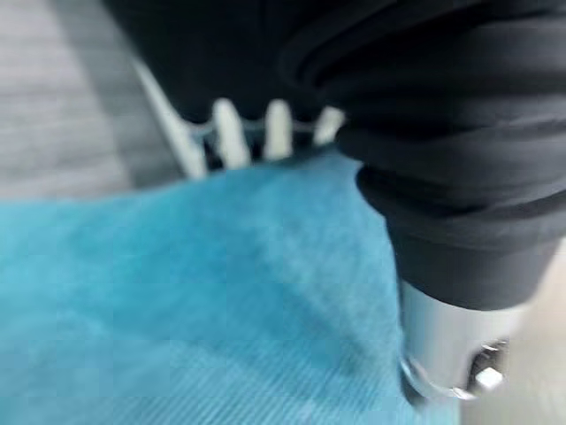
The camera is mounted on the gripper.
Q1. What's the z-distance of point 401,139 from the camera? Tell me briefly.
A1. 0.066 m or so.

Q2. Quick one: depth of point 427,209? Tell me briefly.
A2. Around 0.071 m.

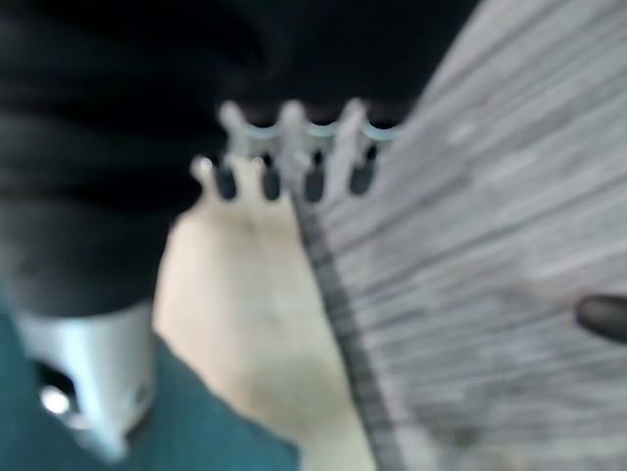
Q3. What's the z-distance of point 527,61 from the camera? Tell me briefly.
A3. 0.571 m or so.

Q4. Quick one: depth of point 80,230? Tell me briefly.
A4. Around 0.079 m.

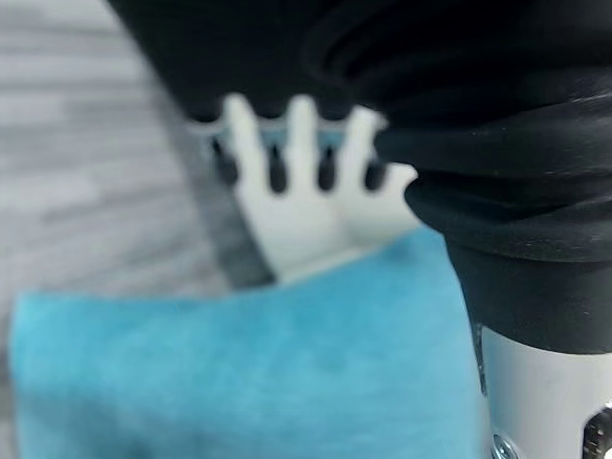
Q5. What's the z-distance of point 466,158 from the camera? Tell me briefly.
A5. 0.066 m or so.

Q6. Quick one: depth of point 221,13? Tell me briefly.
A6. Around 0.068 m.

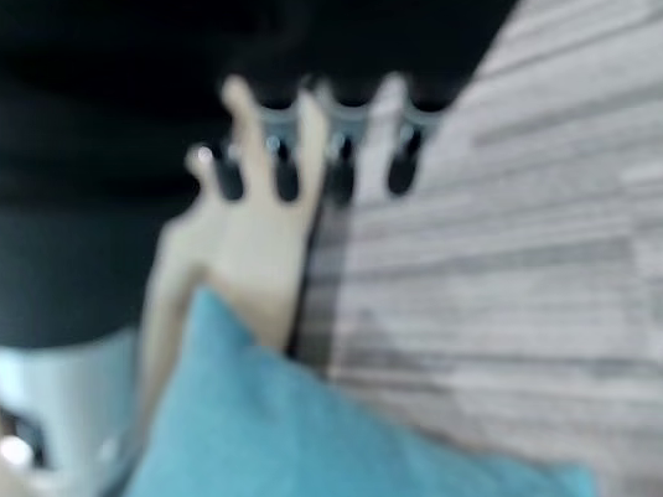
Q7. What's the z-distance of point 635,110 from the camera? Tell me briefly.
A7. 0.466 m or so.

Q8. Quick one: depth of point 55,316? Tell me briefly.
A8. Around 0.154 m.

